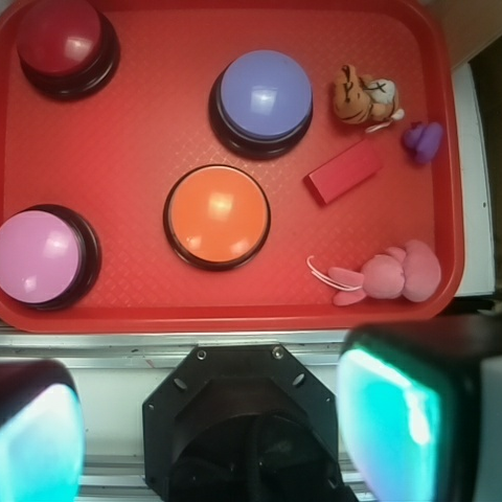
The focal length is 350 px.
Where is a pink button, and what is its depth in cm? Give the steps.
Pixel: (35, 253)
Endpoints: (2, 289), (67, 224)
Apparent span = √((67 − 2)² + (289 − 224)²) = 92 px
Physical span ≈ 6.9 cm
Depth = focal length × physical span / apparent span = 350 × 6.9 / 92 = 26.2 cm
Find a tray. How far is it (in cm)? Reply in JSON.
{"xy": [105, 156], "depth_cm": 28.8}
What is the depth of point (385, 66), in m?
0.294
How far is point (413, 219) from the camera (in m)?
0.289
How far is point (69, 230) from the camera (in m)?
0.251
